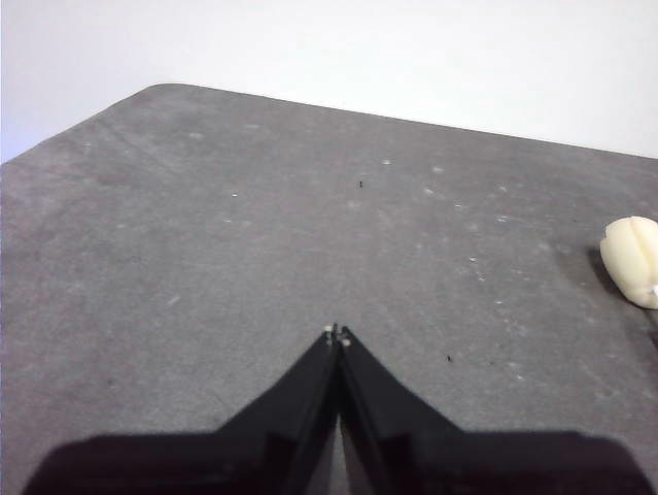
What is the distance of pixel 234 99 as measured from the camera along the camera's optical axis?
714 mm

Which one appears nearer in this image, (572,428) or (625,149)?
(572,428)

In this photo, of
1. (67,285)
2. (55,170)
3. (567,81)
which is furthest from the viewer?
(567,81)

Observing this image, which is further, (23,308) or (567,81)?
(567,81)

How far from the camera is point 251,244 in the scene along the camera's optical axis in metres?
0.383

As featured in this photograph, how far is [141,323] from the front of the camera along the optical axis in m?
0.295

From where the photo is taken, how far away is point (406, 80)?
69.1cm

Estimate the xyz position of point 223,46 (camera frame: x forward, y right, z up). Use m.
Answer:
(0.694, -0.154, 0.295)

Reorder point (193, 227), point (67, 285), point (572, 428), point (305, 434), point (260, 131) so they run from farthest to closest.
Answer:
point (260, 131), point (193, 227), point (67, 285), point (572, 428), point (305, 434)

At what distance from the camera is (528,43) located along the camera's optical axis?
64.6 cm

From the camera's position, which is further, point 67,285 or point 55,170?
point 55,170

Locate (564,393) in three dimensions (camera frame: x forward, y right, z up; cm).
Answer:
(28.7, 14.5, -9.0)

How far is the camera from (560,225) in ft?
1.595

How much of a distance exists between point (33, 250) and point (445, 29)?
0.570 m

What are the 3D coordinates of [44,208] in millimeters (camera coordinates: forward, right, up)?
(391, -234, 32)

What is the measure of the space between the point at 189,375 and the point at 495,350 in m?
0.196

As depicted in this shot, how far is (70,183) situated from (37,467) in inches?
11.47

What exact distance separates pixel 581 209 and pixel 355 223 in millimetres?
273

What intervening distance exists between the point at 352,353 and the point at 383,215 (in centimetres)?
35.1

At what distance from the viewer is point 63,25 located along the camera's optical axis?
0.696 meters

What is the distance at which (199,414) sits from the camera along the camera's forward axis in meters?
0.245

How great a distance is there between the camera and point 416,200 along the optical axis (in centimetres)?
49.2

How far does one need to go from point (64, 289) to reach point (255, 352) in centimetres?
13.7
